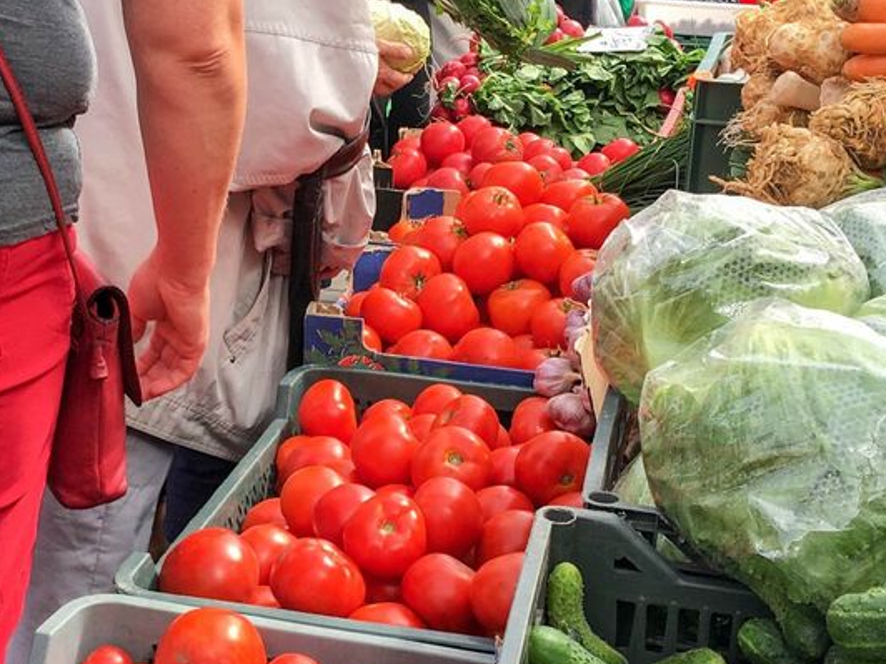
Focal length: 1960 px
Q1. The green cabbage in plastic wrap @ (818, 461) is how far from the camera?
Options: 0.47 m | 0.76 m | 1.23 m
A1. 1.23 m

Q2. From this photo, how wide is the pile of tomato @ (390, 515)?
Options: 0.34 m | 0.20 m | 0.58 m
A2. 0.34 m

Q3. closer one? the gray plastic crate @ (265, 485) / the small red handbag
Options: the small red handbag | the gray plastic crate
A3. the small red handbag

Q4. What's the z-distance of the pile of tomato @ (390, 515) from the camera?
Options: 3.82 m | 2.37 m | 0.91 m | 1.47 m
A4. 1.47 m

